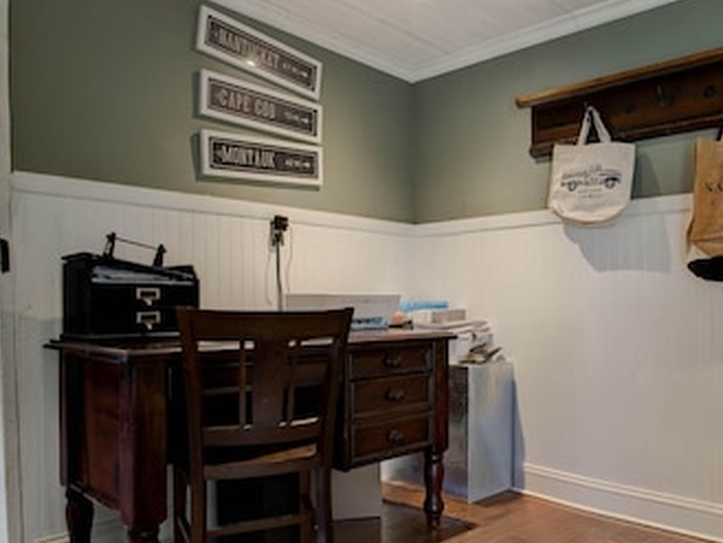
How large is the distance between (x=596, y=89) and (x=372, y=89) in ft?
3.99

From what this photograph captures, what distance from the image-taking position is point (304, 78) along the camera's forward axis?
3175mm

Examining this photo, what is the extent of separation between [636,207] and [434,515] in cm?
155

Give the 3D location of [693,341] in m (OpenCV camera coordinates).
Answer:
(1.33, 0.28, 2.39)

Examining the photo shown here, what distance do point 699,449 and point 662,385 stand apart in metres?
0.29

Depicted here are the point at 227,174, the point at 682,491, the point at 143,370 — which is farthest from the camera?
the point at 227,174

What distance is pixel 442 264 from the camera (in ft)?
11.4

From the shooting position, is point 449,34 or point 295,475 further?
point 449,34

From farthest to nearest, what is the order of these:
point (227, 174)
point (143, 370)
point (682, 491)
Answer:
1. point (227, 174)
2. point (682, 491)
3. point (143, 370)

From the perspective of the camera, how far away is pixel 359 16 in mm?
3070

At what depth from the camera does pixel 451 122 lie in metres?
3.48

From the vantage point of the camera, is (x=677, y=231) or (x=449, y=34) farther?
(x=449, y=34)

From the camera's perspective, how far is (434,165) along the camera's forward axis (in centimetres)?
355

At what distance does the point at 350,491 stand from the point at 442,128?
1962 mm

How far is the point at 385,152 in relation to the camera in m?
3.54

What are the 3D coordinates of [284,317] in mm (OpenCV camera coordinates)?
(-204, 137, 1829)

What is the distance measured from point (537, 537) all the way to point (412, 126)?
2303 millimetres

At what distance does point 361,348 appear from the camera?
2.26m

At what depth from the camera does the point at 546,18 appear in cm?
297

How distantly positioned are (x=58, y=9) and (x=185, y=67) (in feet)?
1.49

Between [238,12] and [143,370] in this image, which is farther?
[238,12]

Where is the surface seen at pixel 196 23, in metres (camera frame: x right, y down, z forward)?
(-0.63, -0.97, 2.79)

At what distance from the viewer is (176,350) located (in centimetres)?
184
